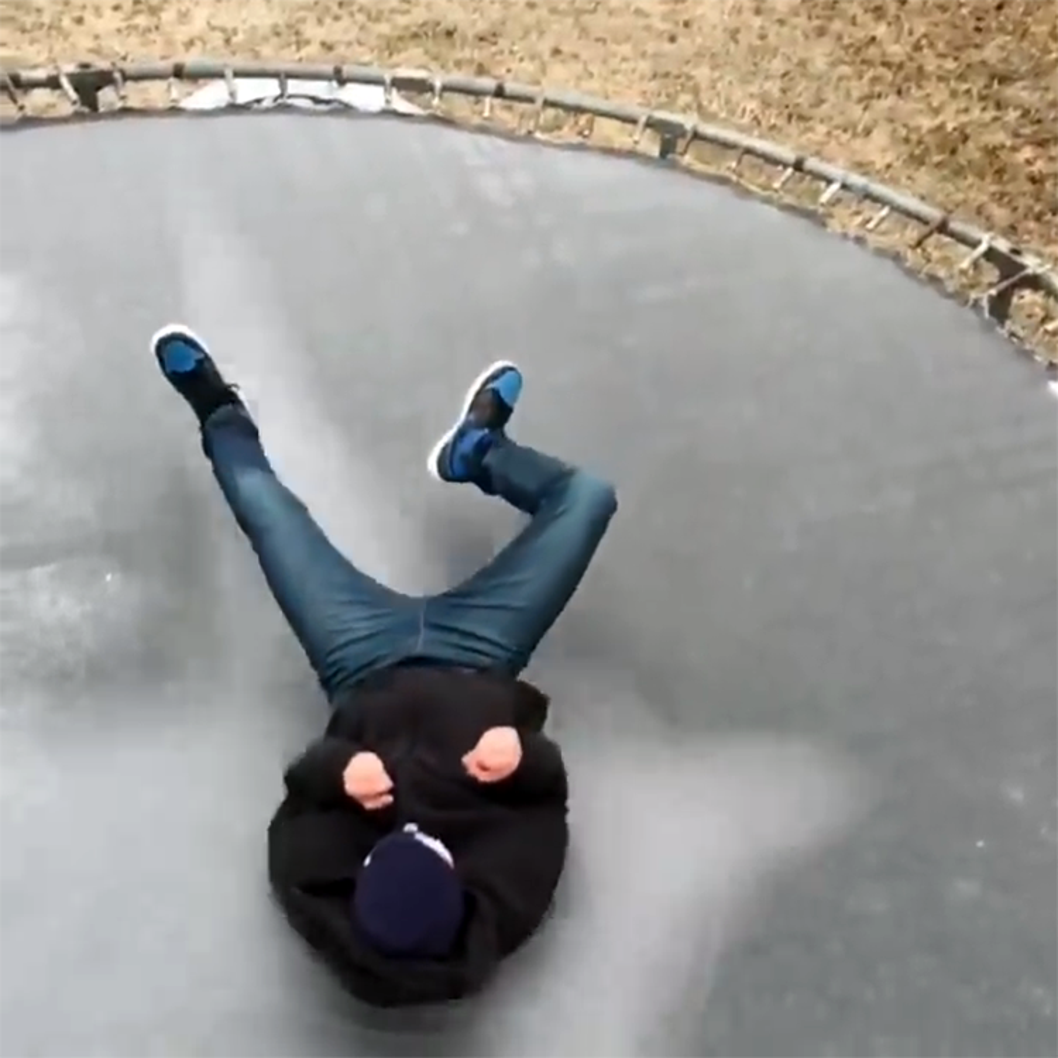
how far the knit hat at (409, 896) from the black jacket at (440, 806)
Measured in 3D, the distance from the knit hat at (409, 896) to the black jacket at (440, 806) is 0.31 meters.

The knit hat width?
The true width of the knit hat is 0.22 meters.

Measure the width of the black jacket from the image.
The true width of the black jacket is 0.55 meters.

